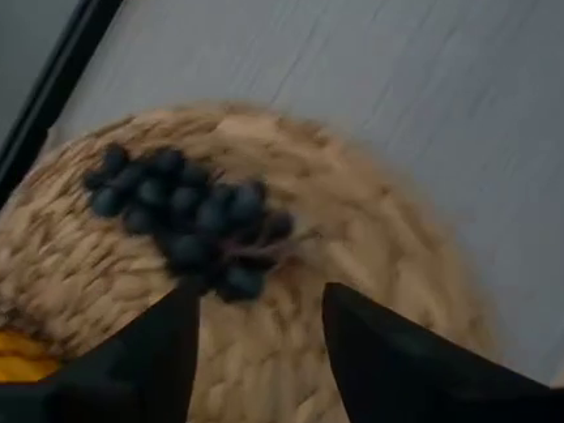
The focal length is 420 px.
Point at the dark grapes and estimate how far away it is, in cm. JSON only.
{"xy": [188, 216], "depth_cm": 22.1}
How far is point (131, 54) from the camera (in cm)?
32.3
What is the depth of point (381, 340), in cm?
7.4
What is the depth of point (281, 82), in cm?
27.4
